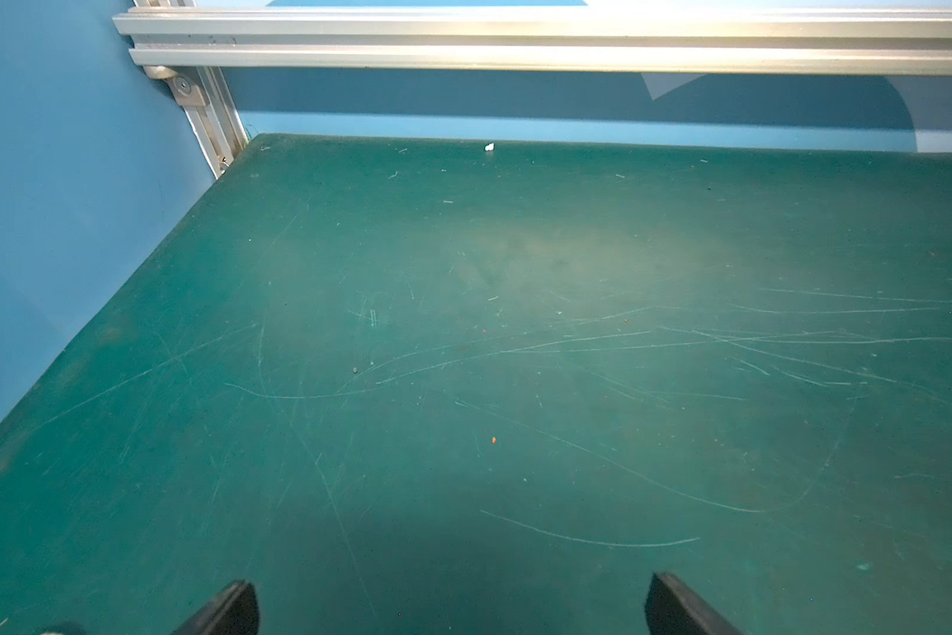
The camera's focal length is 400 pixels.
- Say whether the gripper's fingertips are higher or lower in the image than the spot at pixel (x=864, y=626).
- higher
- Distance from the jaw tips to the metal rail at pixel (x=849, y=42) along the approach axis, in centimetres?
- 26 centimetres
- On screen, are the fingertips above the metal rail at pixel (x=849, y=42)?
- no
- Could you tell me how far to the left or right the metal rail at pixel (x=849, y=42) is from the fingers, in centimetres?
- right: 26 centimetres
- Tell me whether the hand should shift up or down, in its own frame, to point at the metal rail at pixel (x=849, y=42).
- up
